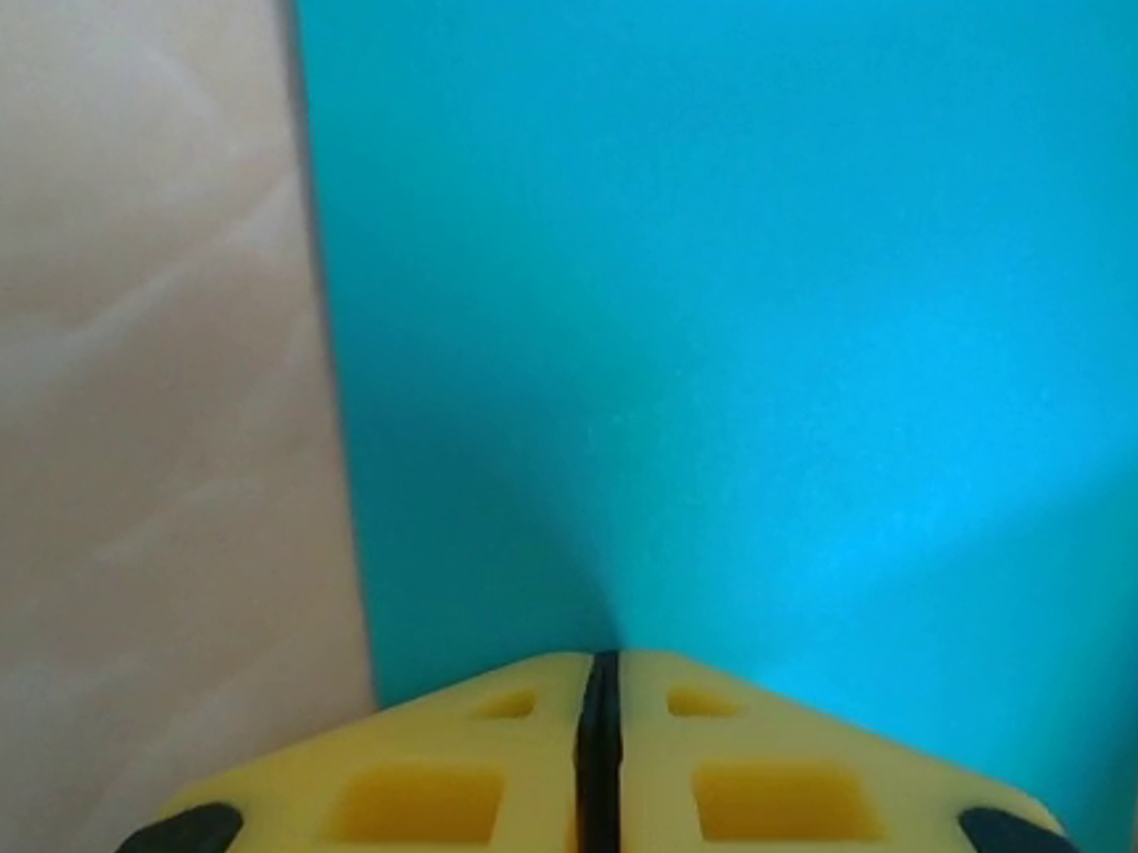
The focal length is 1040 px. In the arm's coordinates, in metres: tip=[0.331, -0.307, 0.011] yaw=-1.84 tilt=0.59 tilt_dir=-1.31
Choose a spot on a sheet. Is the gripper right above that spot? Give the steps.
Sheet: at (767, 180)
Going straight down, the gripper lands at: (596, 699)
Error right in the picture ≈ 0.015 m
Error up in the picture ≈ 0.047 m
Picture right, in the arm's axes = (cos(yaw), sin(yaw)) = (cos(-1.84), sin(-1.84)) = (-0.266, -0.964)
Picture up, in the arm's axes = (-sin(yaw), cos(yaw)) = (0.964, -0.266)
Move = error right * picture right + error up * picture up = 0.015 * (-0.266, -0.964) + 0.047 * (0.964, -0.266) = (0.041, -0.027) m
Target = tip + move = (0.331, -0.307) + (0.041, -0.027) = (0.372, -0.334) m
Length of the move = sqrt(0.041^2 + (-0.027)^2) = 0.049 m
Lined up (within 0.02 m)? 0.049 >= 0.02, so no
